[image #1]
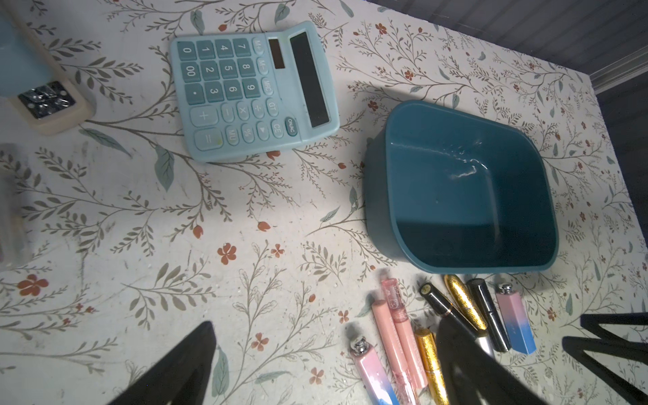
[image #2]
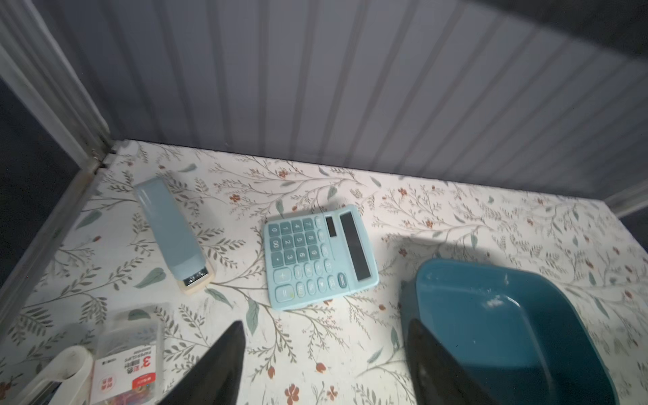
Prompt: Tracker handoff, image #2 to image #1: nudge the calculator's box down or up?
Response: Up

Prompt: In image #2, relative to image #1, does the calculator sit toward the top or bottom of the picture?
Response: Bottom

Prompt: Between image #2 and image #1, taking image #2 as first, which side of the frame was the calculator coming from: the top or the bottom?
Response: The bottom

